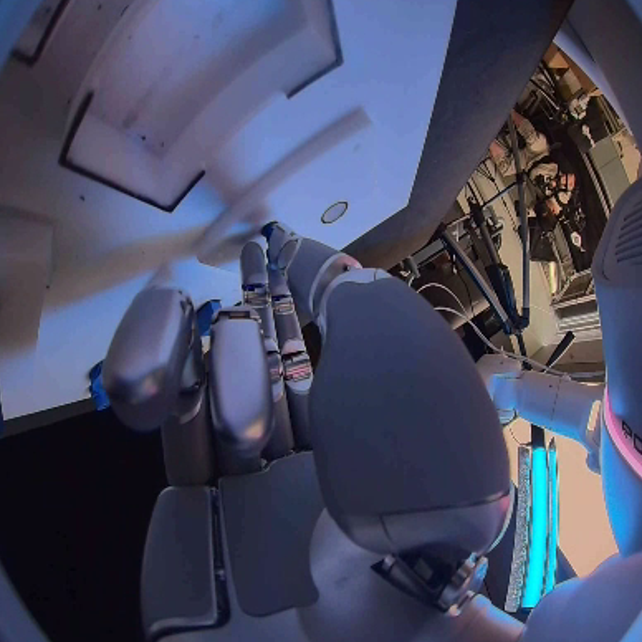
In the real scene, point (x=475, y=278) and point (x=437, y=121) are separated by 55.0 centimeters, point to point.
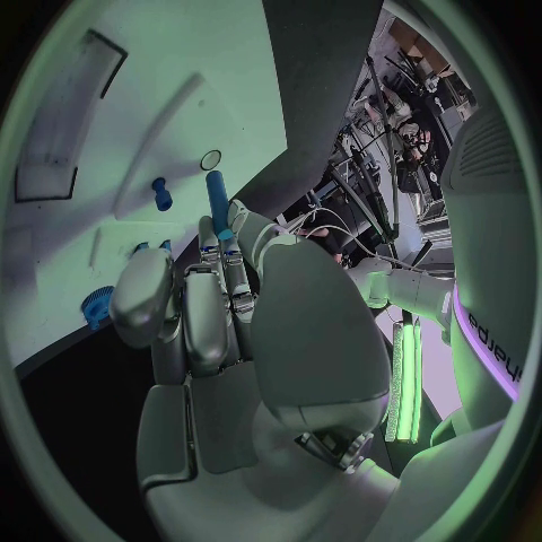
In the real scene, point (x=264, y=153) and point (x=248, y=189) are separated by 7.5 centimeters, point to point.
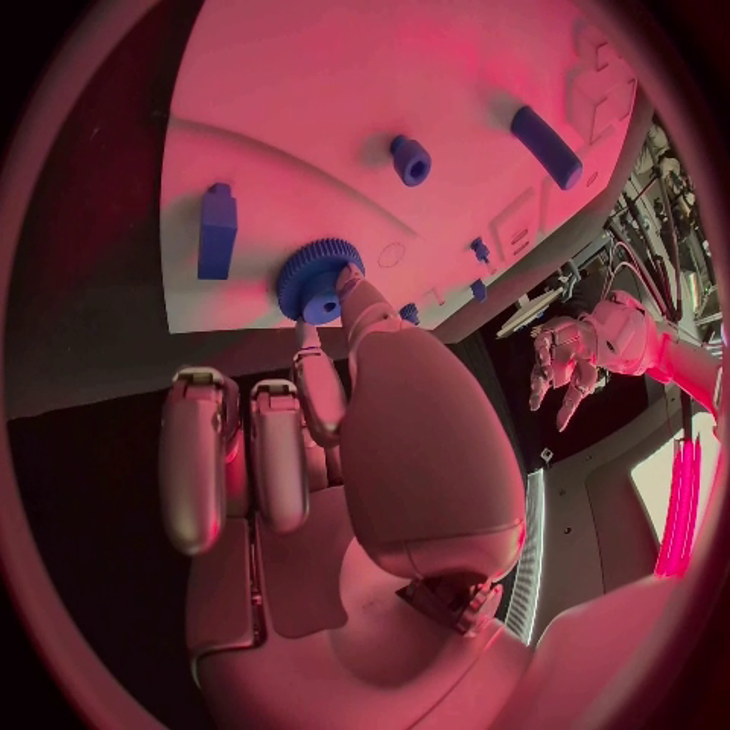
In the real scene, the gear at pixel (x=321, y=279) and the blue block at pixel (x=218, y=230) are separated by 6.6 centimeters, point to point.
